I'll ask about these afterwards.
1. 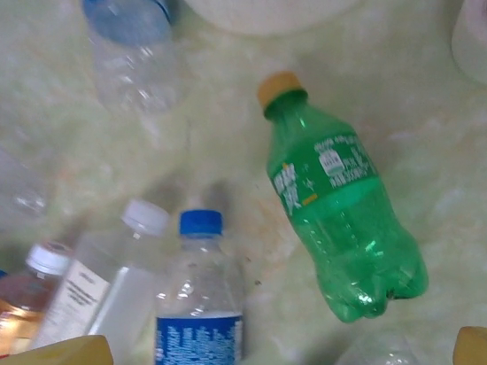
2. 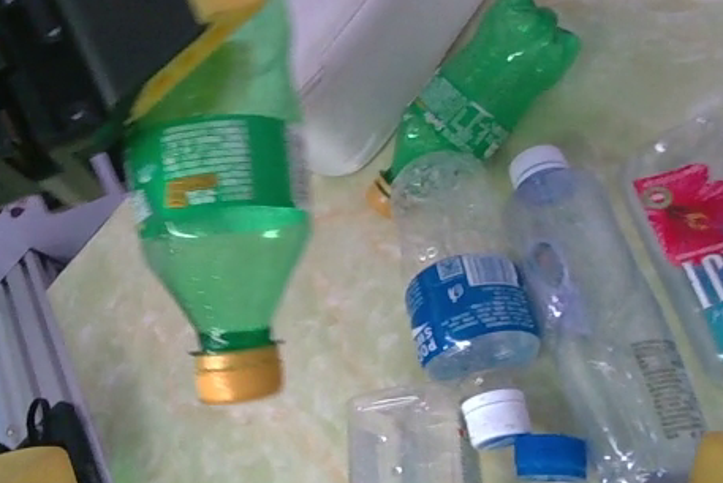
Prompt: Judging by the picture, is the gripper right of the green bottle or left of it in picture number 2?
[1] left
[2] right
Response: 1

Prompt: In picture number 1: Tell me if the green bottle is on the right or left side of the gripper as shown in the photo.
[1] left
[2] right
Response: 2

